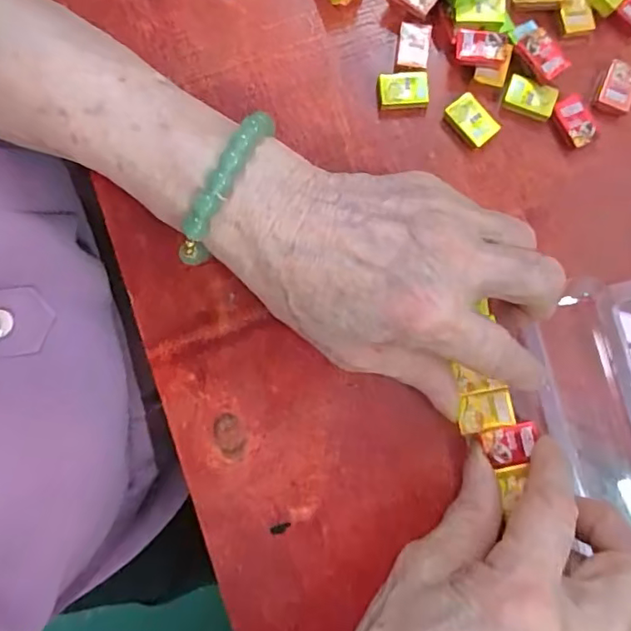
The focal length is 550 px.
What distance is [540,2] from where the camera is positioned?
26.1 cm

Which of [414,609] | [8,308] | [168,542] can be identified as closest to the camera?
[414,609]

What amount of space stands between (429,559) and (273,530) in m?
0.079

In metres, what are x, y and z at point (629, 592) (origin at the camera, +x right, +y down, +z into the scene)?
(0.107, 0.092, 0.196)

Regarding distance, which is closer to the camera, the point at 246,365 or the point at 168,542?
the point at 246,365

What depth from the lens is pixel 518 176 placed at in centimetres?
26.2

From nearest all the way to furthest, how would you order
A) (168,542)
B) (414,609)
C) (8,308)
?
(414,609), (8,308), (168,542)

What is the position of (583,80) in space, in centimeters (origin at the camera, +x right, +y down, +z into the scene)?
(14.0, -12.3, 26.1)

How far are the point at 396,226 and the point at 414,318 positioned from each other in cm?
3.5

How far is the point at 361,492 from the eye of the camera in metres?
0.267

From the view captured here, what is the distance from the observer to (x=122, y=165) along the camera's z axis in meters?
0.210

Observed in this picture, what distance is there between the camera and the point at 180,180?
0.203 metres

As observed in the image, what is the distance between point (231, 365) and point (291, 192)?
97mm

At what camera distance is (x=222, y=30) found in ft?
0.905

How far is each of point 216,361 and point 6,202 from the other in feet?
0.390

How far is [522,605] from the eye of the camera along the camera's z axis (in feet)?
0.608

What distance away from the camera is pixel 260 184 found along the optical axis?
0.208m

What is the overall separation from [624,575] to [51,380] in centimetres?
25.0

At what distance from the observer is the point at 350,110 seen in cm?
27.1

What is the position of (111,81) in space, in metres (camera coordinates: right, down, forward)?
(-0.080, -0.094, 0.211)

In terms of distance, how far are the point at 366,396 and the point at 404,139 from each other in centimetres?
12.9

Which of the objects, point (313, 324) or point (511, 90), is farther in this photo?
point (511, 90)
